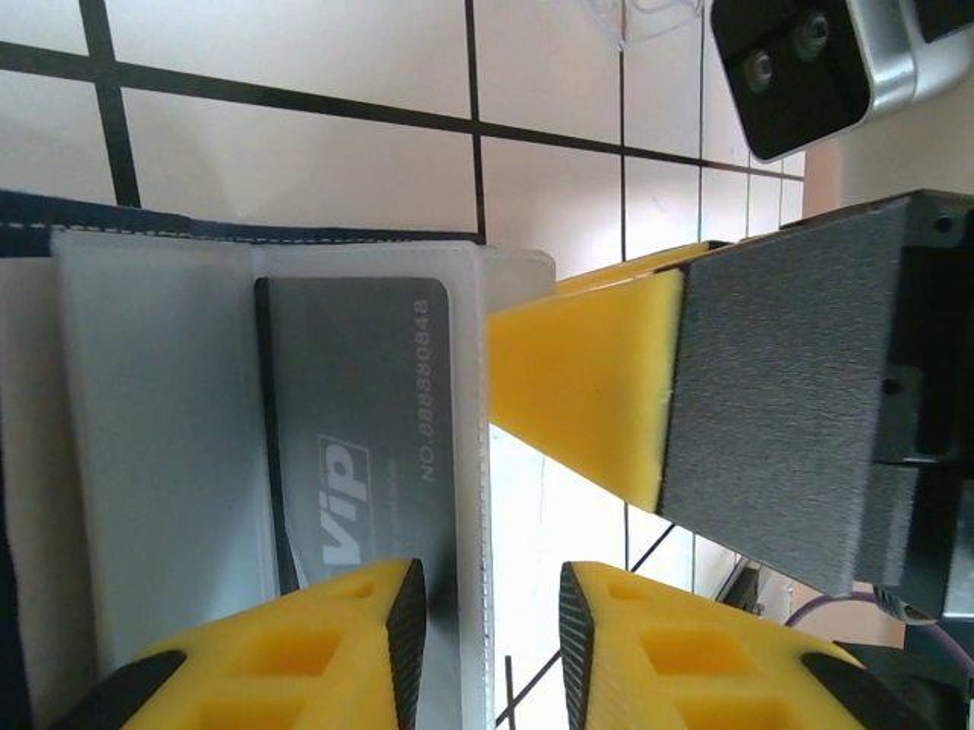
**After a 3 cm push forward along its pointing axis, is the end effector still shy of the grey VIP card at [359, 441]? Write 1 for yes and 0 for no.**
0

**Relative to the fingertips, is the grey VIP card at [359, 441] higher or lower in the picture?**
In the picture, the grey VIP card at [359, 441] appears higher than the fingertips.

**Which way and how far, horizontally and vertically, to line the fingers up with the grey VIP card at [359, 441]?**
Adjust 2.1 cm left and 1.9 cm up.

